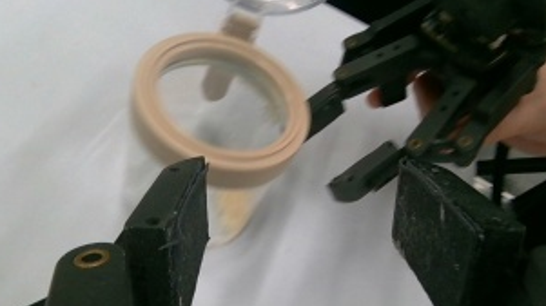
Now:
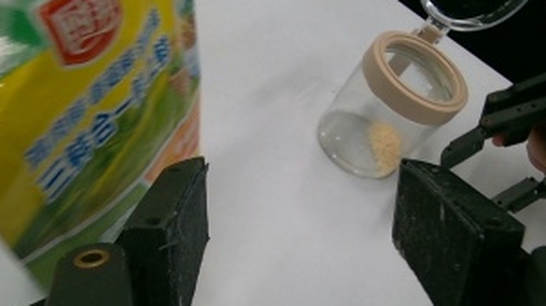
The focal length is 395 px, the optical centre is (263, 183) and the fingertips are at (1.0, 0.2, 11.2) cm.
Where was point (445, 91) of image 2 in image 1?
[280, 112]
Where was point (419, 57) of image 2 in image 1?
[238, 65]
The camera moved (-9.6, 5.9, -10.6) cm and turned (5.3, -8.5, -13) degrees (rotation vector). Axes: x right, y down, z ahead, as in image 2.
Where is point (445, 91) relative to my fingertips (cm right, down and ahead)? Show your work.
In image 1: (280, 112)
Lens distortion: small
Corrected for the turn = (280, 112) rotated by (-5.3, 8.5, 13) degrees = (350, 160)
Parallax in x = 350 - 445 = -95 px
Pixels from centre = 350 - 263 = 87 px
Depth = (focal length * move right - pixels from centre * move ahead) / parallax = (395 * (-9.6) - 87 * (-10.6)) / (-95) = (-3792 - (-922.2)) / (-95) = -2869.8 / (-95) = 30.2 cm
Right of the camera = (x - centre x) * depth / focal length = (445 - 263) * 30.2 / 395 = 13.9 cm
Down from the camera = (y - centre y) * depth / focal length = (91 - 183) * 30.2 / 395 = -7.0 cm
Offset = (right, down, depth) - fingertips = (13.9, -7.0, 30.2) - (1.0, 0.2, 11.2) = (12.9, -7.2, 19.0) cm
Between the fingers? no
